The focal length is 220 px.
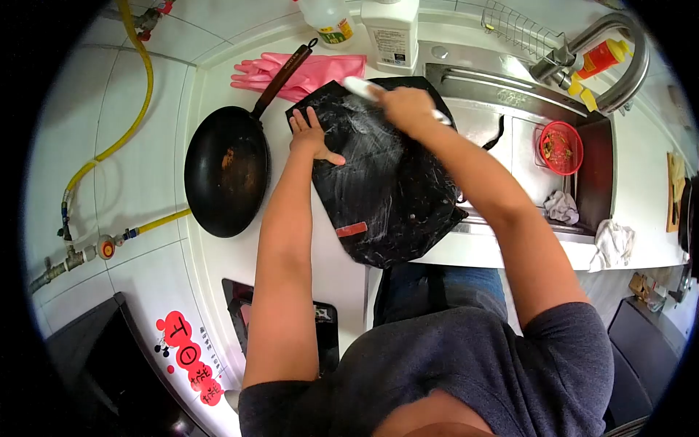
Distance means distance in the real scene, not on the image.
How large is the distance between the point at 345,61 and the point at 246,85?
26.9 cm

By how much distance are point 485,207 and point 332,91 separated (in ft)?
1.310

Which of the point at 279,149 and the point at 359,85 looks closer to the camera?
the point at 359,85

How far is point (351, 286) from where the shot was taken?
0.527 m

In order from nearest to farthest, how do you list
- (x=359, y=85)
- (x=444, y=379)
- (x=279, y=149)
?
(x=444, y=379) < (x=359, y=85) < (x=279, y=149)

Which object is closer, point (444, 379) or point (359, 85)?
point (444, 379)

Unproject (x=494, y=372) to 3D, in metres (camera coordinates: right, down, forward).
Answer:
(0.117, 0.132, 0.144)

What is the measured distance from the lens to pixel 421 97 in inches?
12.82

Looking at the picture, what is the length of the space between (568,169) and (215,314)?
1396mm

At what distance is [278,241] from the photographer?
0.271m

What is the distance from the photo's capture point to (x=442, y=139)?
0.306m

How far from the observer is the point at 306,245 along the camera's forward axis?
309 millimetres

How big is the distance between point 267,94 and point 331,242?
14.59 inches

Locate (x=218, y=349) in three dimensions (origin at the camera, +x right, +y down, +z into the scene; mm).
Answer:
(-609, 507, 667)

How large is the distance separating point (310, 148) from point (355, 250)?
239 millimetres

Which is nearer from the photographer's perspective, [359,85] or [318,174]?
[359,85]

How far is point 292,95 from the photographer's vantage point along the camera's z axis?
1.446ft

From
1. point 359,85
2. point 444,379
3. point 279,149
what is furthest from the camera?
point 279,149

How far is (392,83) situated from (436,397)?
1.681 feet

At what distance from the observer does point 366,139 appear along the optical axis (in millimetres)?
447

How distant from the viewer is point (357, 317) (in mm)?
549

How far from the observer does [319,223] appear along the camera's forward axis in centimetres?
50.6

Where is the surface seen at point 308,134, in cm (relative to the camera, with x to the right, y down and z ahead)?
(-11.7, -19.0, 41.9)
